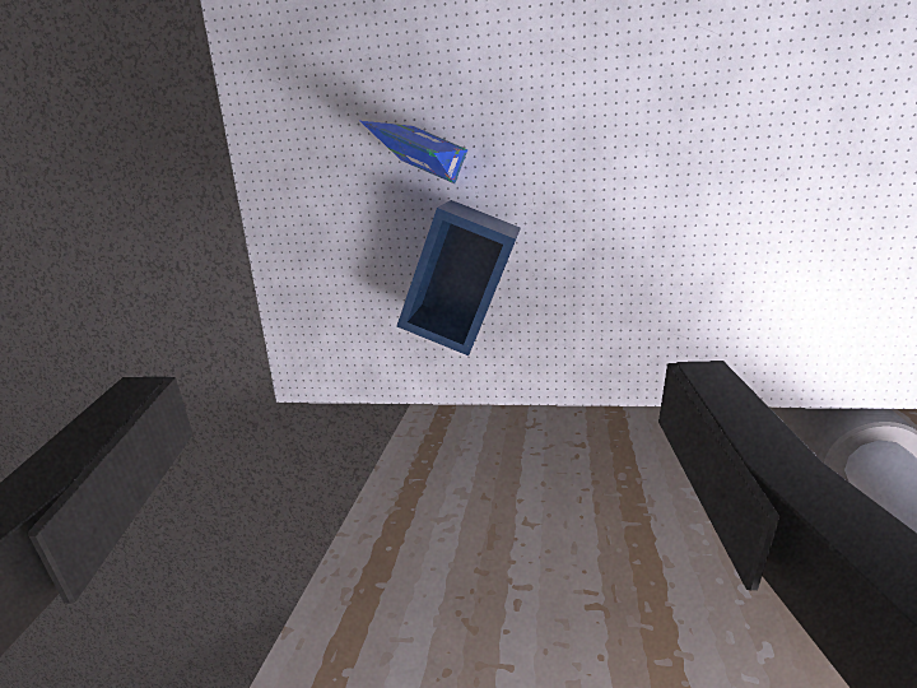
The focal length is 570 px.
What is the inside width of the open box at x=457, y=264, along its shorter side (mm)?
Roughly 54 millimeters.
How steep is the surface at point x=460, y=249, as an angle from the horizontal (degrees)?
Roughly 0 degrees.
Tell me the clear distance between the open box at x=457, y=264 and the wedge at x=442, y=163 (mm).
Roughly 14 millimeters.
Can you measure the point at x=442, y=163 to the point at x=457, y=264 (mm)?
Roughly 133 millimeters.
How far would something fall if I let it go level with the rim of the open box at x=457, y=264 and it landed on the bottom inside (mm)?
Roughly 58 millimeters.
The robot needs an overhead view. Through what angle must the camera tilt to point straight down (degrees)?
Roughly 22 degrees.
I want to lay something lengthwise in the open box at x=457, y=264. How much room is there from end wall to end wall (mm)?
Roughly 95 millimeters.
